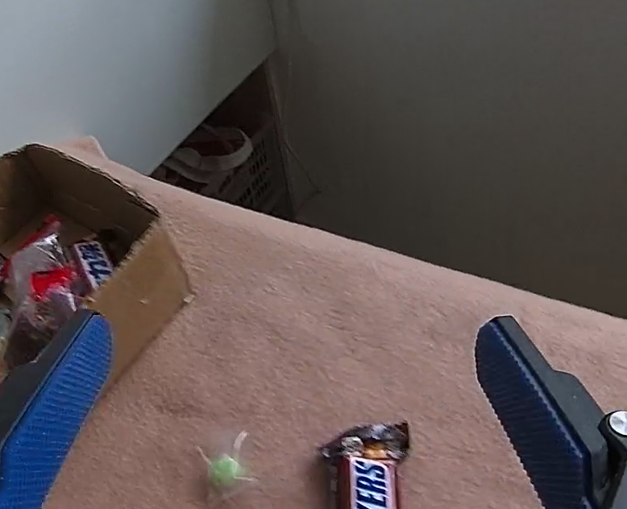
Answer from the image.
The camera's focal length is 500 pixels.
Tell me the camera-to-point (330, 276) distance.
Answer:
11.2 inches.
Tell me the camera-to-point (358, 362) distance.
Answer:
9.8 inches.
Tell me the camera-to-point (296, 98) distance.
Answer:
31.4 inches.
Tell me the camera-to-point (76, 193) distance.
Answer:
12.1 inches.
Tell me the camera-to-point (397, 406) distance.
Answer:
9.1 inches.
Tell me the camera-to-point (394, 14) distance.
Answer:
23.4 inches.
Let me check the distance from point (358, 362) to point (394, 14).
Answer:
20.2 inches.
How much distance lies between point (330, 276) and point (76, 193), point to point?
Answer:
7.0 inches.
